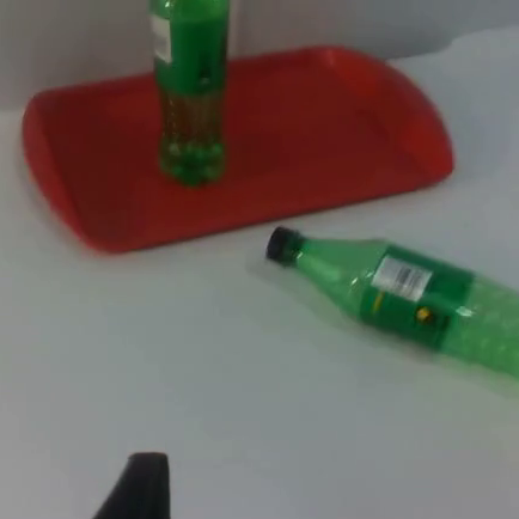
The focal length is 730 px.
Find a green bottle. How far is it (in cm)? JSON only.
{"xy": [392, 287], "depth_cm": 50.3}
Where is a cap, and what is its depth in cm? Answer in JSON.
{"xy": [286, 242], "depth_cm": 55.5}
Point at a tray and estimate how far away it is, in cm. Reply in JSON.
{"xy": [329, 128], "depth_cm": 72.7}
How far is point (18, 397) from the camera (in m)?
0.499
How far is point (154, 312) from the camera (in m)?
0.555
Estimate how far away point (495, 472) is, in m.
0.462
